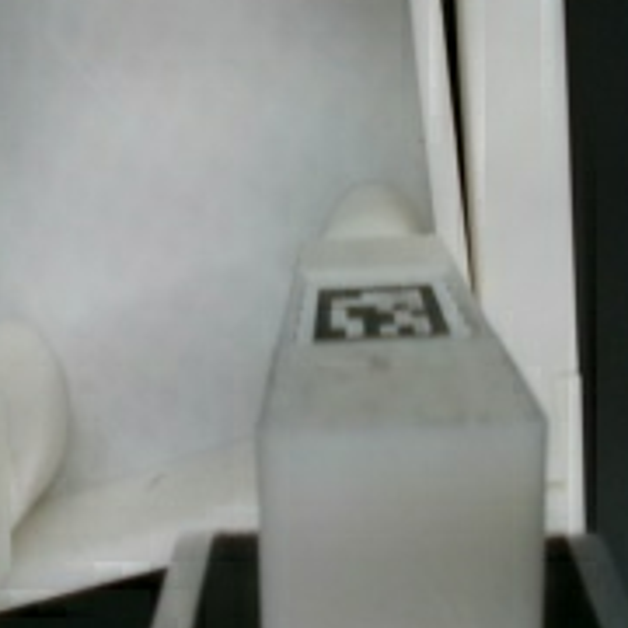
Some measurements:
1. Which one is closer up, the point at (x=598, y=134) or the point at (x=172, y=249)?
The point at (x=598, y=134) is closest.
2. Which one is closer up, the point at (x=437, y=601) or the point at (x=68, y=409)?
The point at (x=437, y=601) is closest.
3. What's the camera's distance to the point at (x=612, y=542)?
About 15.6cm.
4. Not the pixel distance, the real one: how far is the point at (x=612, y=542) from the point at (x=68, y=409)?
That's roughly 16.5cm.
5. Looking at this photo, what's the depth of the point at (x=626, y=469)?
Roughly 15.2cm.
6. what is distance of the point at (x=357, y=64) to the camera
Roughly 14.7cm from the viewpoint.
7. Length of the straight line joining the point at (x=437, y=601) and the point at (x=172, y=249)?
The distance is about 12.0cm.
